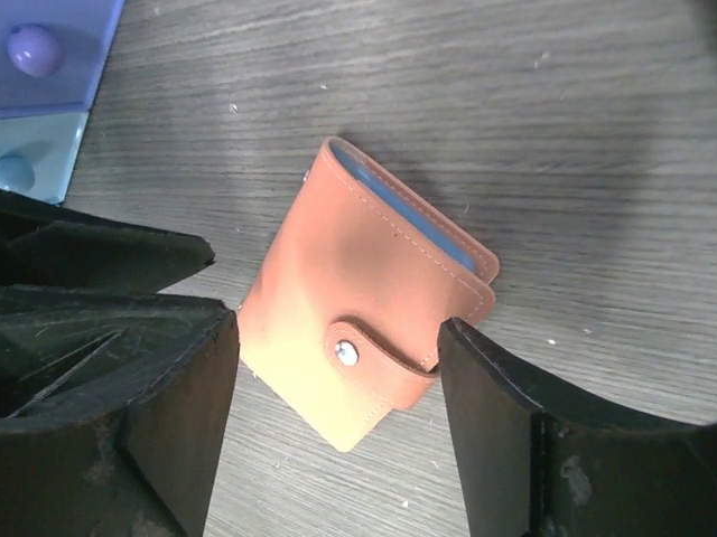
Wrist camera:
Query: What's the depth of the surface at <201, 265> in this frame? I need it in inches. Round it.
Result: 8
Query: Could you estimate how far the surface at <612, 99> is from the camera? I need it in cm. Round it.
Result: 13
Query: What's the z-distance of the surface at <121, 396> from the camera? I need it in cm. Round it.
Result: 8
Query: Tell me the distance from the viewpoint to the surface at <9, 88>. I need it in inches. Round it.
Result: 8
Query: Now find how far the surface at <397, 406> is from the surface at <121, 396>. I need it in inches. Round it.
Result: 4
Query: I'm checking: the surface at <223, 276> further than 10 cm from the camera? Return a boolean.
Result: True
